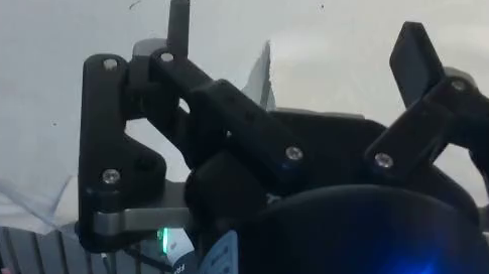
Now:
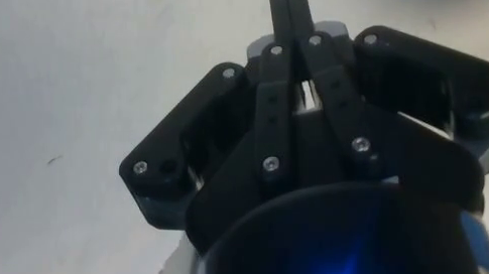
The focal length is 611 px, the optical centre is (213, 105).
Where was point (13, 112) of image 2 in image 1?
out of view
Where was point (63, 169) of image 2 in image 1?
[141, 10]
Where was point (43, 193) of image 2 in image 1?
[127, 32]
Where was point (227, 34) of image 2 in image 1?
out of view
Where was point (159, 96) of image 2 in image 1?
out of view
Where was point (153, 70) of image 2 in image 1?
out of view
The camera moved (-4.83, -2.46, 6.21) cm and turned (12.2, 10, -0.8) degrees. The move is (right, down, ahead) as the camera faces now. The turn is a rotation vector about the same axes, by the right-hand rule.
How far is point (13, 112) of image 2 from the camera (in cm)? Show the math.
In image 1: out of view, so can't triangulate
Depth by eye ~ 53.5 cm
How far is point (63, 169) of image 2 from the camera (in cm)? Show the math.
In image 1: (141, 10)
Lens distortion: small
Without the rotation = (141, 10) rotated by (-12.2, -10, 0.8) degrees = (31, 138)
Disparity in x = 31 - 63 = -32 px
Pixels from centre = 31 - 213 = -182 px
Depth = (focal length * move right - pixels from centre * move ahead) / disparity = (611 * (-4.83) - (-182) * 6.21) / (-32) = (-2951.13 - (-1130.22)) / (-32) = -1820.91 / (-32) = 56.9 cm
